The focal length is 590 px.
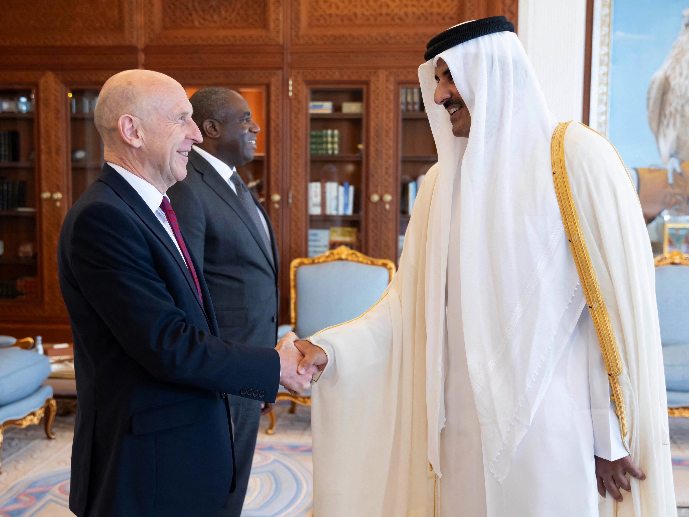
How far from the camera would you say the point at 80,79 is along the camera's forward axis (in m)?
4.42

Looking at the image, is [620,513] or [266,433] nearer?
[620,513]

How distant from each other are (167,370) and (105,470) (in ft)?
0.84

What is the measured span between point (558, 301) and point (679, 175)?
3542mm

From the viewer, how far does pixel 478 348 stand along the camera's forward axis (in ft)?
4.49

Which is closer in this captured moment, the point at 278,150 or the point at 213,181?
the point at 213,181

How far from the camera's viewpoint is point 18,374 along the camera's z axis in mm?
3076

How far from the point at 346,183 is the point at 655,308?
3203 millimetres

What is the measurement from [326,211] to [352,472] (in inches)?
117

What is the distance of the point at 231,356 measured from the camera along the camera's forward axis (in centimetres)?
126

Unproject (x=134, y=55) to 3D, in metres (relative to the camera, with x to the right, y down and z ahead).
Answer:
(-1.53, -1.47, 4.33)

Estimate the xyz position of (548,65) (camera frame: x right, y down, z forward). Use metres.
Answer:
(1.46, -1.38, 4.19)

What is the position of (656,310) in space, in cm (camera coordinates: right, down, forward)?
(70, 12, 131)

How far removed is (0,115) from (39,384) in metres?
2.37

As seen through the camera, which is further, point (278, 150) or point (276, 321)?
point (278, 150)

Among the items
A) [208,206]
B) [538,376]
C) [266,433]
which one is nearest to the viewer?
[538,376]

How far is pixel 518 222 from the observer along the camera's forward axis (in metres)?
1.37

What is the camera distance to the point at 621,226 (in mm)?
1284

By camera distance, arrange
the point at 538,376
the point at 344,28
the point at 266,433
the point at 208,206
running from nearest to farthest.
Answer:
the point at 538,376 < the point at 208,206 < the point at 266,433 < the point at 344,28

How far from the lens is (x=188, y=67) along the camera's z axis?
4286mm

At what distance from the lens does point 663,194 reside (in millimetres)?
4246

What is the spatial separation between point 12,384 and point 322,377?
219 centimetres

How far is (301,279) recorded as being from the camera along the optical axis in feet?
13.5
